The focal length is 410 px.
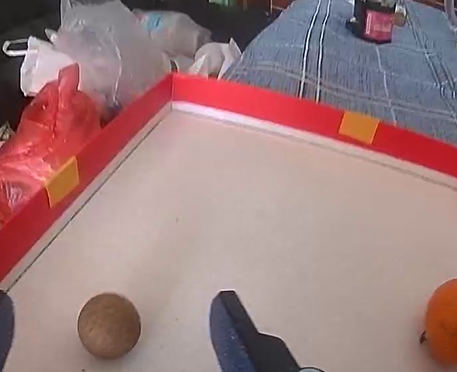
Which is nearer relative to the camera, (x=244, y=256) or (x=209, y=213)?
(x=244, y=256)

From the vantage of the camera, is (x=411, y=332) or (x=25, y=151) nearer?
(x=411, y=332)

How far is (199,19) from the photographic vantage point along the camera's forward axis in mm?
1201

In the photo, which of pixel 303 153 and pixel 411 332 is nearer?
pixel 411 332

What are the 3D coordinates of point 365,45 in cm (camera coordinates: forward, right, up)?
(46.2, 17.5, 16.5)

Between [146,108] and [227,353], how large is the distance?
18.4cm

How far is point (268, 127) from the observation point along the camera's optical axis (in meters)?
0.279

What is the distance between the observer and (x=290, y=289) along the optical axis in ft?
0.566

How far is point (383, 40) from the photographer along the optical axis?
488 millimetres

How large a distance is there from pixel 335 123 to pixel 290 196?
0.240 ft

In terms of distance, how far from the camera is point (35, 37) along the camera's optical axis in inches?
34.73

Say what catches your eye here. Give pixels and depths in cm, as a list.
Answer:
- round brown fruit (108, 325): 12.6 cm
- orange (452, 322): 13.8 cm
- red-rimmed tray (275, 105): 27.1 cm

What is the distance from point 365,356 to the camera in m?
0.150

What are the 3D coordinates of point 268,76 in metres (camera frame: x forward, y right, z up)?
(0.356, 0.038, 0.095)

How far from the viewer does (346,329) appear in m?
0.159

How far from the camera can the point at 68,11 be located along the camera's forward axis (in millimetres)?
658

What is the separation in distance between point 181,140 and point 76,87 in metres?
0.473

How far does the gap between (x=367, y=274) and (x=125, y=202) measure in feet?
0.407
